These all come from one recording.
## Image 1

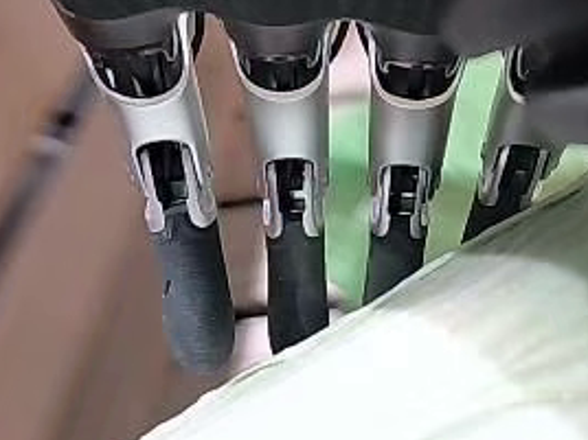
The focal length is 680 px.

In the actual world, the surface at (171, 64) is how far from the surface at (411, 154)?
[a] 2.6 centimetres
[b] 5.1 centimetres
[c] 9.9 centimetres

b

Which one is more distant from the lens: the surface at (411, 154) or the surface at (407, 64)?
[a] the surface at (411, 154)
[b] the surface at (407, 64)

a

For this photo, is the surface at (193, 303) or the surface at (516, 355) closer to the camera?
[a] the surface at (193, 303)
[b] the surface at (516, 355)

b

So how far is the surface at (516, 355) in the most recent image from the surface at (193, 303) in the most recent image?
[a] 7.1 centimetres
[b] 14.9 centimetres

a

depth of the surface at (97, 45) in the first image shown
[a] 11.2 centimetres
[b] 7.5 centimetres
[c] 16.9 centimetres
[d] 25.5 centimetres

a

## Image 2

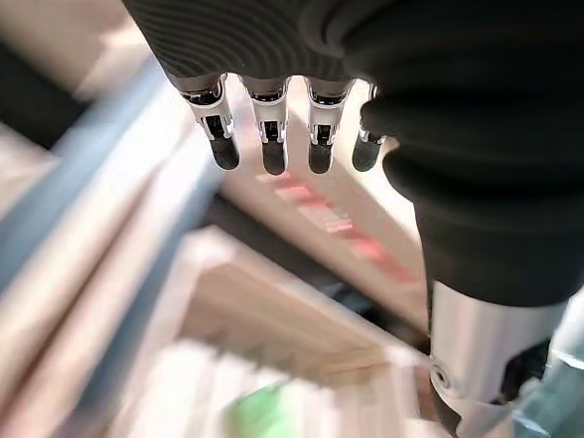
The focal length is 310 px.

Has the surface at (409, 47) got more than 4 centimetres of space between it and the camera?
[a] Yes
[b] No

a

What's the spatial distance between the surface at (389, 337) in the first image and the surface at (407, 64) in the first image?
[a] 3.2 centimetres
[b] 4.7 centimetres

b

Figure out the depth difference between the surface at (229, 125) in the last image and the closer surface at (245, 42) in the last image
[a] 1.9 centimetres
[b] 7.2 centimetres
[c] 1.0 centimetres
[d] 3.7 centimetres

b

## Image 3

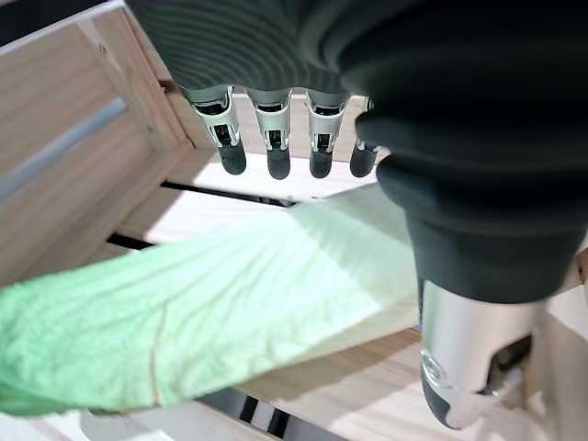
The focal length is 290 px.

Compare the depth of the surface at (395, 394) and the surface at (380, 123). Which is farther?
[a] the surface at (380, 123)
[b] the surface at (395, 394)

b

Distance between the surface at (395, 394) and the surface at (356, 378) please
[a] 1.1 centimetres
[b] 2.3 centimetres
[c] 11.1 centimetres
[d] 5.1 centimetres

b

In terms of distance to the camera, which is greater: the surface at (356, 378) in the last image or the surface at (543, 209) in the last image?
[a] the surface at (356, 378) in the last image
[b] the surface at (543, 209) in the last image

a

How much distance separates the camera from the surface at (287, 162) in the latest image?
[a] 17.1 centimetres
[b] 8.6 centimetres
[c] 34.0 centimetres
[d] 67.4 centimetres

a

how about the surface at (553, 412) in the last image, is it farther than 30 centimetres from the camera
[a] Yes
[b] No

b

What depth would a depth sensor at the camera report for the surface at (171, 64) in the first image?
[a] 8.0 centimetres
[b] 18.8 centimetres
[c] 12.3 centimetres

c

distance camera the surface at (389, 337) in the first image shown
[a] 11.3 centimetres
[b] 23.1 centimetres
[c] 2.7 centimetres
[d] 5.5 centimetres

a

